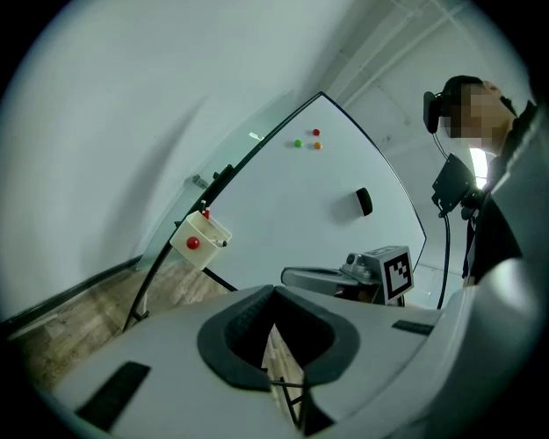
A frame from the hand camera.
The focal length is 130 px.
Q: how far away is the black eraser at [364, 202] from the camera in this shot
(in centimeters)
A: ~44 centimeters.
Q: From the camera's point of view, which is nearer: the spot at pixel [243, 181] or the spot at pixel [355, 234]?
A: The spot at pixel [243, 181].
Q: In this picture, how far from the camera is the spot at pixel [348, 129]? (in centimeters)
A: ~46 centimeters.
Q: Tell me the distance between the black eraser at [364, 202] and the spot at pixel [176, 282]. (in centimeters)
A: ~160 centimeters.
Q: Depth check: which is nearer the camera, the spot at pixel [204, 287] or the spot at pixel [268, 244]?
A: The spot at pixel [268, 244].
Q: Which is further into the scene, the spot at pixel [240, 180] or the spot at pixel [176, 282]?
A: The spot at pixel [176, 282].
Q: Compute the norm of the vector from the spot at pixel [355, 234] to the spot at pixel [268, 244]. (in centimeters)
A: ~34 centimeters.
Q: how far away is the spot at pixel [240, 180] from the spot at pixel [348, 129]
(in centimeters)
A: ~50 centimeters.
